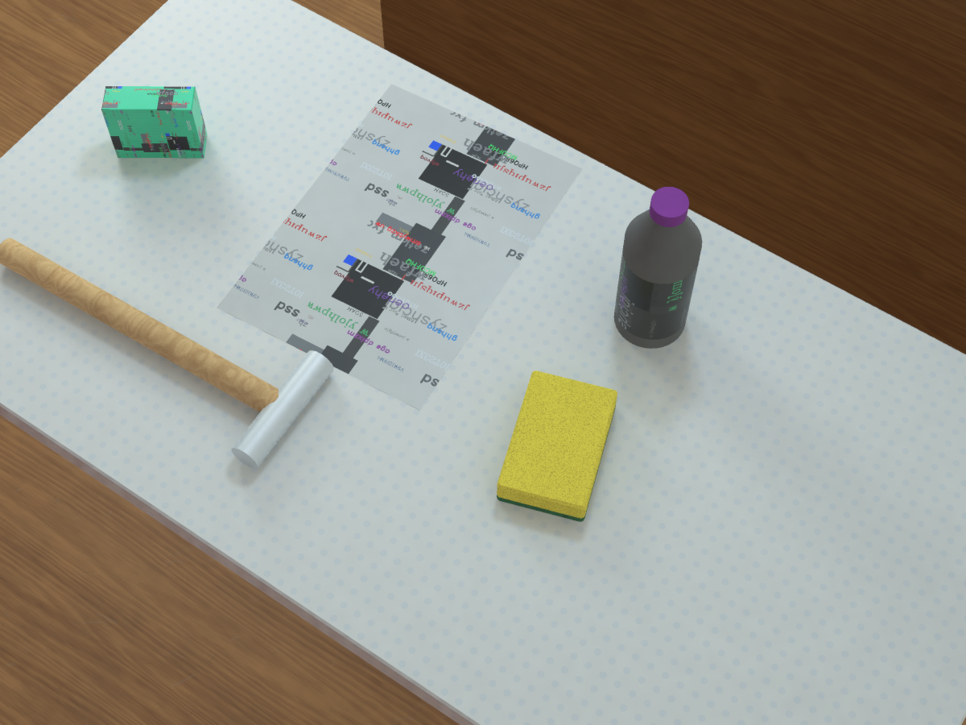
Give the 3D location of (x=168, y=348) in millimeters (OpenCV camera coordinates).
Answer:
(-269, -12, 1284)

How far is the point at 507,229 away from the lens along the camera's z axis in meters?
1.37

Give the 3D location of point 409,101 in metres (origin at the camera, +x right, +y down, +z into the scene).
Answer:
(-0.071, -0.252, 1.451)

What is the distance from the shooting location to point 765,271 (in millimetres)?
1350

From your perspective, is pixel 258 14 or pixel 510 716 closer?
pixel 510 716

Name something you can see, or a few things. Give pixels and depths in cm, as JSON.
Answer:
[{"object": "bottle", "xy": [658, 271], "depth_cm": 120.7}, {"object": "hammer", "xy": [183, 352], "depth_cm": 128.0}]

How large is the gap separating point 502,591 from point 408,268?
321mm

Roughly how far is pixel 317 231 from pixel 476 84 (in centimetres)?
63.5

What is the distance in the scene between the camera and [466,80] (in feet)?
6.39

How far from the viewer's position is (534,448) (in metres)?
1.23

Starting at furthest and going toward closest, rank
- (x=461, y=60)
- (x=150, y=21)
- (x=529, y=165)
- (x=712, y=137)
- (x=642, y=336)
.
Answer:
(x=461, y=60)
(x=712, y=137)
(x=150, y=21)
(x=529, y=165)
(x=642, y=336)

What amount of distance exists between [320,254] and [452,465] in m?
0.24

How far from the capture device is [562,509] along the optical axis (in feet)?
3.98

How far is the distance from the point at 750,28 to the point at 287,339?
61.5 cm

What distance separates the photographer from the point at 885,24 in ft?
4.78

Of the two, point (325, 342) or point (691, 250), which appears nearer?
point (691, 250)

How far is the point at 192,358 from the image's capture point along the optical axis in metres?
1.28

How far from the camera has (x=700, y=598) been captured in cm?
119.2
